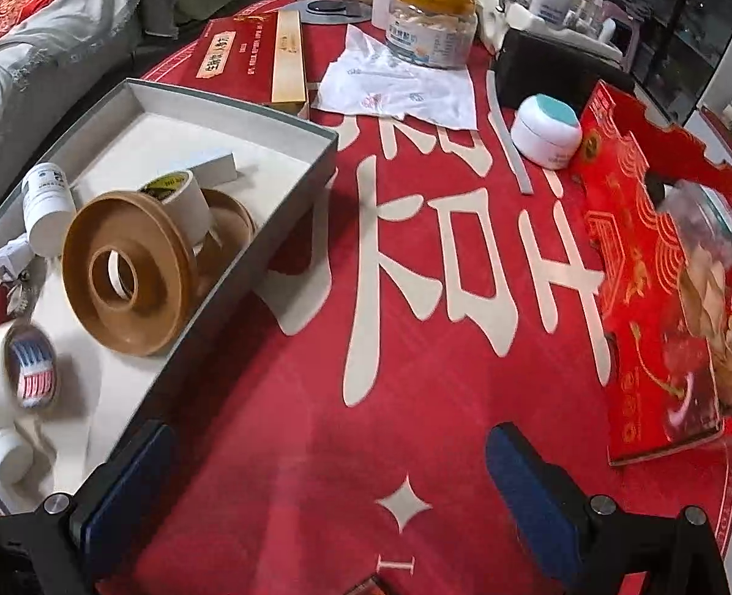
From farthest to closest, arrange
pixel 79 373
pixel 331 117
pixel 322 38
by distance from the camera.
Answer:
pixel 322 38
pixel 331 117
pixel 79 373

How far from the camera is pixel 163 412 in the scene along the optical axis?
0.510 feet

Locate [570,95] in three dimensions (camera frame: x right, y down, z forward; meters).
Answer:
(0.206, -0.200, 0.295)

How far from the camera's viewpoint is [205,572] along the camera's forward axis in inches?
5.16

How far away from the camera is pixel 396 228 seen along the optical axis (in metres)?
0.24

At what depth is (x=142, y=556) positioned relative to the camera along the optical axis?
0.13 metres

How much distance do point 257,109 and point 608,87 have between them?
0.923ft

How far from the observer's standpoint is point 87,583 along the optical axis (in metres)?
0.04

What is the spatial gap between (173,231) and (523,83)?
33.4 centimetres

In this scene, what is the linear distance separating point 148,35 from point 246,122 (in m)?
1.42

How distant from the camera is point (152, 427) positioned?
0.09 m

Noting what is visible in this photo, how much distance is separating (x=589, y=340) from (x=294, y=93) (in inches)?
11.21

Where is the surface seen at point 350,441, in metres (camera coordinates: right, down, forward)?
(-0.007, 0.069, 0.172)

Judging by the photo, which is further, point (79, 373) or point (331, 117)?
point (331, 117)

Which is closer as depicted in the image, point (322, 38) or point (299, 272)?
point (299, 272)

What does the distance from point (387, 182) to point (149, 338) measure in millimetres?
185

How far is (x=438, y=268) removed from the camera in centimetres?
22.7

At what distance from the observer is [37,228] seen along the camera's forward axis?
0.531 feet

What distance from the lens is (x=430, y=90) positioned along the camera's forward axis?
0.33 m

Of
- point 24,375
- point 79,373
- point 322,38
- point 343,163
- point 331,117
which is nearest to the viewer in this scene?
point 24,375

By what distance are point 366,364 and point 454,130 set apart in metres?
0.22

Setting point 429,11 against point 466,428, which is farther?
point 429,11

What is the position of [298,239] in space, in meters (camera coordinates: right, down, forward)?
(-0.041, -0.036, 0.227)
